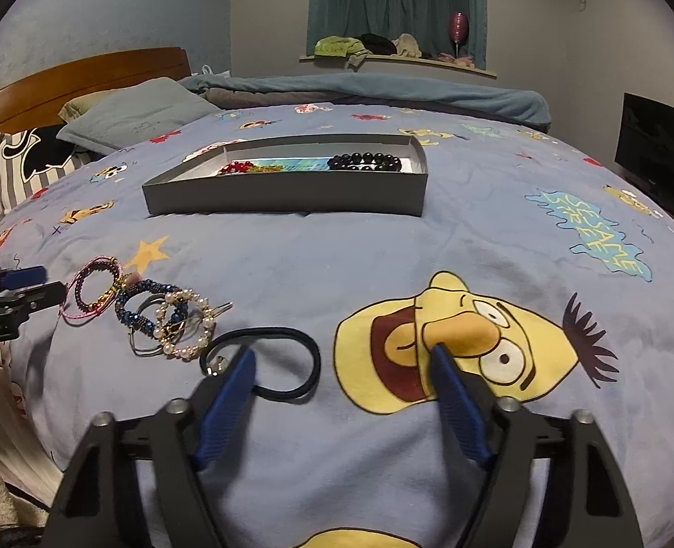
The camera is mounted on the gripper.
Q1. For the surface at (234, 65) and the surface at (561, 236), whose distance to the camera is larger?
A1. the surface at (234, 65)

Q2. Length of the straight line joining the surface at (234, 65) and the surface at (166, 206) in inches?
A2. ~103.0 inches

Q3. Estimate the camera's range to the surface at (563, 212). Measure in inches.
A3. ~9.2 inches

